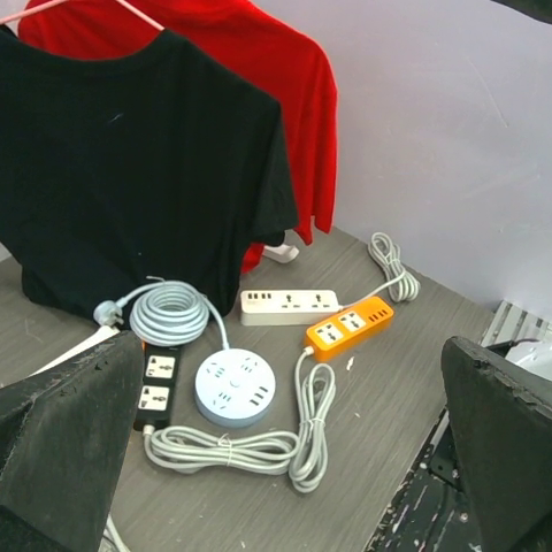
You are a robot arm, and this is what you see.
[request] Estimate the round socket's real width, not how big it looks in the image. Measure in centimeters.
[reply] It's about 10.8 cm across.
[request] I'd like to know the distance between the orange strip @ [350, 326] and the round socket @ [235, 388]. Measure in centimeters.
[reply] Around 21.5 cm.
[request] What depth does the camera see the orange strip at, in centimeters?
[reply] Around 78.4 cm.
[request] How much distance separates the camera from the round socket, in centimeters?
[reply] Roughly 66.9 cm from the viewpoint.
